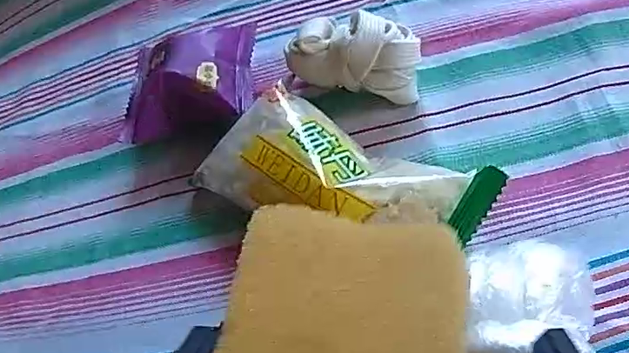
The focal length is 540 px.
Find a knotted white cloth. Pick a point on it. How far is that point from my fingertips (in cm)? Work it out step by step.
Where the fingertips would meet: at (381, 338), depth ≈ 12.9 cm
Knotted white cloth: at (356, 58), depth ≈ 19.9 cm
Ahead = object depth − fingertip depth = 19.9 − 12.9 = 7.0 cm
Right of the fingertips ≈ -0.9 cm
Down from the fingertips ≈ -8.7 cm
Total distance = √(ahead² + right² + down²) = √(7.0² + (-0.9)² + (-8.7)²) = 11.2 cm
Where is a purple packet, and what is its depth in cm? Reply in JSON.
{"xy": [190, 93], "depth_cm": 20.9}
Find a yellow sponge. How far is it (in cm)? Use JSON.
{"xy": [338, 349], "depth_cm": 10.5}
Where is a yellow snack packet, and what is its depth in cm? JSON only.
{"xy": [312, 158], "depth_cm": 17.8}
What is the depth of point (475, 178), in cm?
16.8
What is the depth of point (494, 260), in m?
0.14
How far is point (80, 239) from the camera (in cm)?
21.0
